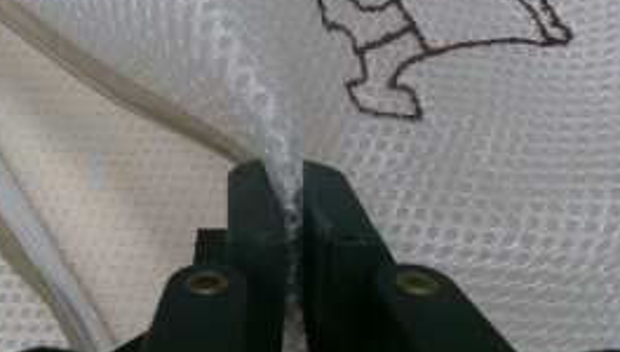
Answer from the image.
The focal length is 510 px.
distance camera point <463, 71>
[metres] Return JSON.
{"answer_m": 0.170}
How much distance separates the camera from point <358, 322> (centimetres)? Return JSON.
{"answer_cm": 7.9}
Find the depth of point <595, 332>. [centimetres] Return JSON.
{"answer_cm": 13.1}
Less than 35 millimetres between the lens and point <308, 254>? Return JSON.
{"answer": false}
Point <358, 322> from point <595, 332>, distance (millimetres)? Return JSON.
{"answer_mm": 81}
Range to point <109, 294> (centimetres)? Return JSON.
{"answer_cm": 12.2}
